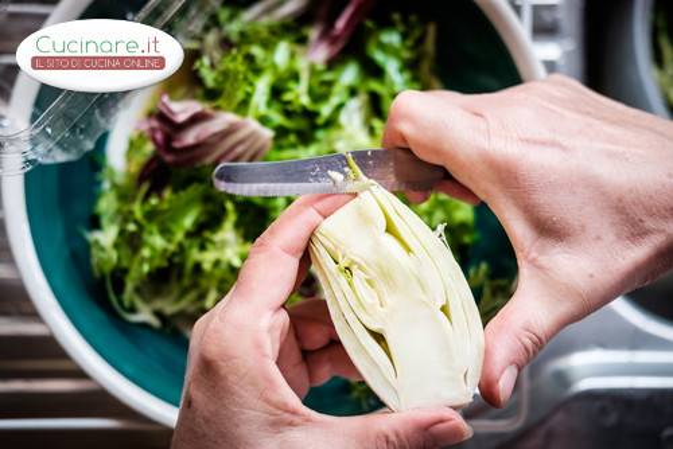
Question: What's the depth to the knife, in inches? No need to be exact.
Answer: About 20 in.

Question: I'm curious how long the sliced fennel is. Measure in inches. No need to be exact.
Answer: About 4 in.

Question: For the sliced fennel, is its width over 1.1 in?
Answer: Yes.

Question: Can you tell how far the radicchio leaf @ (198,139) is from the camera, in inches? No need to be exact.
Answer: About 23 in.

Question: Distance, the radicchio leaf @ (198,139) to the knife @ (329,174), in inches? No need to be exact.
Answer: About 4 in.

